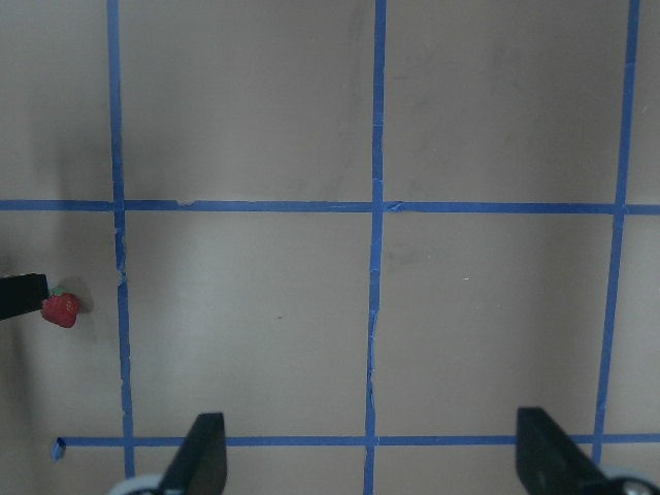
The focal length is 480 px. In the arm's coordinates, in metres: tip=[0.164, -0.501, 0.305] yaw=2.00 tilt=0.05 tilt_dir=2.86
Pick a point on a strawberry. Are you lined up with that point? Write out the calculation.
Strawberry: at (60, 308)
Where the gripper would land: (336, 288)
Gap right in the picture: about -0.250 m
Gap up in the picture: about -0.009 m
Picture right, in the arm's axes = (cos(yaw), sin(yaw)) = (cos(2.00), sin(2.00)) = (-0.416, 0.909)
Picture up, in the arm's axes = (-sin(yaw), cos(yaw)) = (-0.909, -0.416)
Move = gap right * picture right + gap up * picture up = -0.250 * (-0.416, 0.909) + (-0.009) * (-0.909, -0.416) = (0.112, -0.224) m
New position = tip + move = (0.164, -0.501) + (0.112, -0.224) = (0.276, -0.725) m
Distance to move = sqrt(0.112^2 + (-0.224)^2) = 0.250 m
Lined up (within 0.02 m)? 0.250 >= 0.02, so no
